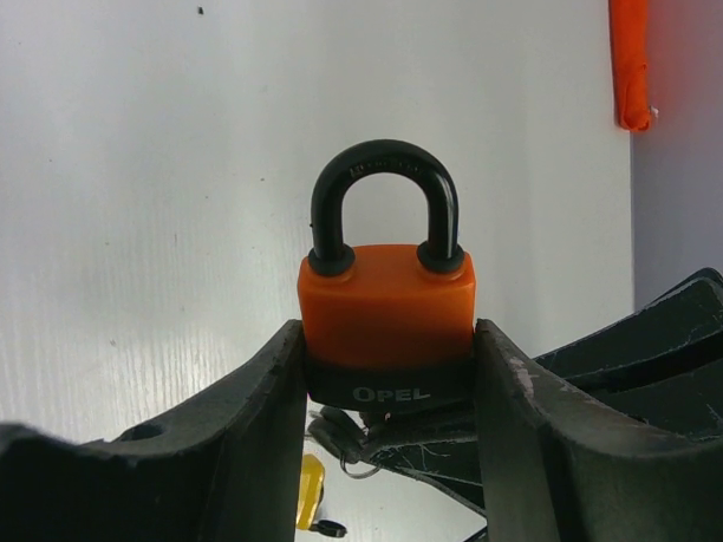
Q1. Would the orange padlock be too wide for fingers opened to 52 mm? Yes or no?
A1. no

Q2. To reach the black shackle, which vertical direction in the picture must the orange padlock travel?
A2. up

